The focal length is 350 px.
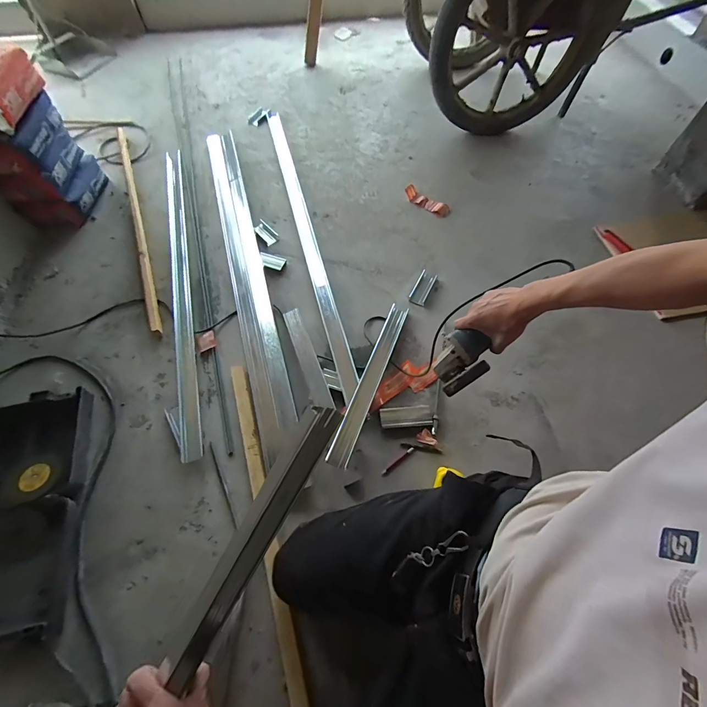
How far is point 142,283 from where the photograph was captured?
1.041 metres

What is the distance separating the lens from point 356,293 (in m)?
1.039

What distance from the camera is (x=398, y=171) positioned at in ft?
4.338

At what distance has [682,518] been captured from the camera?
248 millimetres

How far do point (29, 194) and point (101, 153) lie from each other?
0.417m

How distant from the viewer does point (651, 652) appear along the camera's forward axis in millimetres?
228

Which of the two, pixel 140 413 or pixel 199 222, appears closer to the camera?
pixel 140 413

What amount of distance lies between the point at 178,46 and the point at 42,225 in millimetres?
1201

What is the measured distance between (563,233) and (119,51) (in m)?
2.089

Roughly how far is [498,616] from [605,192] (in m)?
1.509

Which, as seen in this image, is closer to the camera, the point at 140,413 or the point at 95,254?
the point at 140,413

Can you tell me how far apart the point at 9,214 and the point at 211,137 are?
27.84 inches

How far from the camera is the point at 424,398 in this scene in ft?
2.940

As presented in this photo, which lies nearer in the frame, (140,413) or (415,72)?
(140,413)

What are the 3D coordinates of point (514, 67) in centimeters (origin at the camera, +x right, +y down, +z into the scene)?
(55.3, -98.4, 120.7)

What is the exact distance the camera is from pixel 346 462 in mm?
789

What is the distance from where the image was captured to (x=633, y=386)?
0.893 meters

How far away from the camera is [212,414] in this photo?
87.3cm

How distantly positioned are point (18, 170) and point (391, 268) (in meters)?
1.100

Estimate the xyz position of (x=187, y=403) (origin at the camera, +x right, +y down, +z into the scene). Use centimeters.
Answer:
(-41.8, 12.7, 88.3)

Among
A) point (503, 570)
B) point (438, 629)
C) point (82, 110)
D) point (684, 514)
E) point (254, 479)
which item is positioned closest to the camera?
point (684, 514)

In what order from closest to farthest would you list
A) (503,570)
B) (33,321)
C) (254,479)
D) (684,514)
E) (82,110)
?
1. (684,514)
2. (503,570)
3. (254,479)
4. (33,321)
5. (82,110)

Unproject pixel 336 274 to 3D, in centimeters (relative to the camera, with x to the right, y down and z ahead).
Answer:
(-5.3, -24.2, 106.7)
